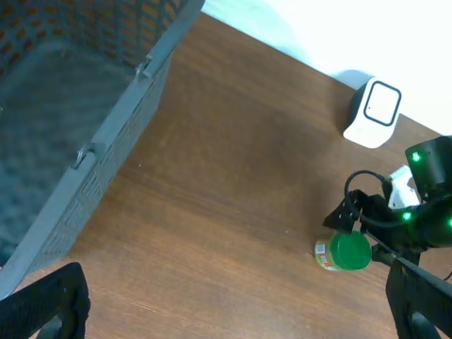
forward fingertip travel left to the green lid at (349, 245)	0.295 metres
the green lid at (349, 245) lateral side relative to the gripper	right
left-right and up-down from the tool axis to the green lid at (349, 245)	right 0.167 metres / down 0.233 metres
